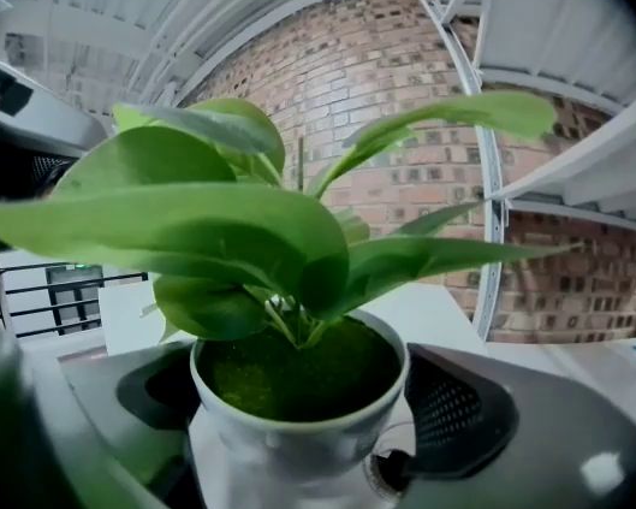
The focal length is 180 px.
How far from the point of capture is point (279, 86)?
0.690 meters

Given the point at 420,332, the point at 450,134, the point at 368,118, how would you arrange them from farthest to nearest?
the point at 368,118, the point at 450,134, the point at 420,332

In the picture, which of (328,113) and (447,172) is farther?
(328,113)

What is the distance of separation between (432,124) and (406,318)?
1.880ft

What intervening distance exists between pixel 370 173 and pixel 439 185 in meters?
0.214

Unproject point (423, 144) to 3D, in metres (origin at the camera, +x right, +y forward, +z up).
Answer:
(0.330, 0.471, 0.334)

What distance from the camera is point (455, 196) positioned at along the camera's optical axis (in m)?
0.450

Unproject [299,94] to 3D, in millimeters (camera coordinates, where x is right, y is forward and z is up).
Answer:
(-69, 646, 707)

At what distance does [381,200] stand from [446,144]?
0.882 feet

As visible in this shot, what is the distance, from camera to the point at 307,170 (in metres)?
0.661

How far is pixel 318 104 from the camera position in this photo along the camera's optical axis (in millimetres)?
613

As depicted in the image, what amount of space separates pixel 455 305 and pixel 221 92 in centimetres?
165.7

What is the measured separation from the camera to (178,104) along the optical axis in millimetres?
1268

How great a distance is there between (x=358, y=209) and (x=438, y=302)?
0.361m

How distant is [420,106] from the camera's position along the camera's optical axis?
0.455 metres

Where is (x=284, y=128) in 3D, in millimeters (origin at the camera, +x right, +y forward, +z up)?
(-141, 694, 555)

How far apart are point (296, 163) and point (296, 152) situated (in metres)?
0.049

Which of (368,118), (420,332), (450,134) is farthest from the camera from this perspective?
(368,118)

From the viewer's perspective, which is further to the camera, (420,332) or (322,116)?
(322,116)

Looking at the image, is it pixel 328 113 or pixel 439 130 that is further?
pixel 328 113

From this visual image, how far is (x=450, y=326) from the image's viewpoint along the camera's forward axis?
0.258 m

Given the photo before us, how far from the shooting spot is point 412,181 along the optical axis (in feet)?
1.643

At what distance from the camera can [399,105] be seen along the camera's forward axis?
484 millimetres
